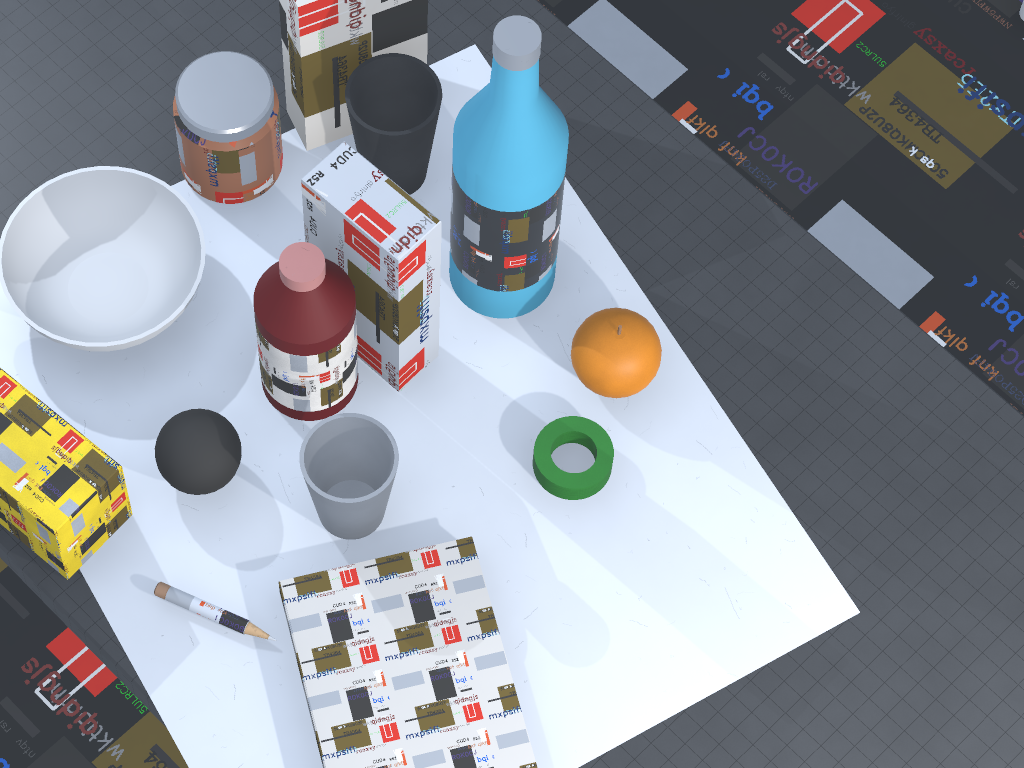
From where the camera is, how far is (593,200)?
198.6cm

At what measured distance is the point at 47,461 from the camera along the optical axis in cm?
179.0

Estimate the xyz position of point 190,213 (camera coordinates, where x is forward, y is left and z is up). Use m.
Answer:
(1.910, 0.225, 0.119)

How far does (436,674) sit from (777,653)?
23.1cm

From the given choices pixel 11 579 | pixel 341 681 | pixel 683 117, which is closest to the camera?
pixel 341 681

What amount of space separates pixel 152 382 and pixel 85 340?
0.055m

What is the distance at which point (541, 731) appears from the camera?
1802 mm

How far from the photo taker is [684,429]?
6.250 ft

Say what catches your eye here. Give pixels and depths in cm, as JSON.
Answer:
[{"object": "jar", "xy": [228, 127], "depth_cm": 188.8}, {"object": "bowl", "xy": [102, 258], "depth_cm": 194.5}]

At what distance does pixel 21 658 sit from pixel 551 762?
3.654 ft

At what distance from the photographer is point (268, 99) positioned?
6.231 ft

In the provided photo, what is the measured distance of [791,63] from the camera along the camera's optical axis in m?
3.131

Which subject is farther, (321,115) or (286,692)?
(321,115)

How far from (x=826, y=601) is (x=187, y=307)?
0.494 meters

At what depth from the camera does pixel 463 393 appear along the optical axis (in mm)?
1912

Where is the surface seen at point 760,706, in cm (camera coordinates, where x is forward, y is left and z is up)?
(181.5, -16.5, -21.4)

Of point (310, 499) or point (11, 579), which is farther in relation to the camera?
point (11, 579)

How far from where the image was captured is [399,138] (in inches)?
74.39
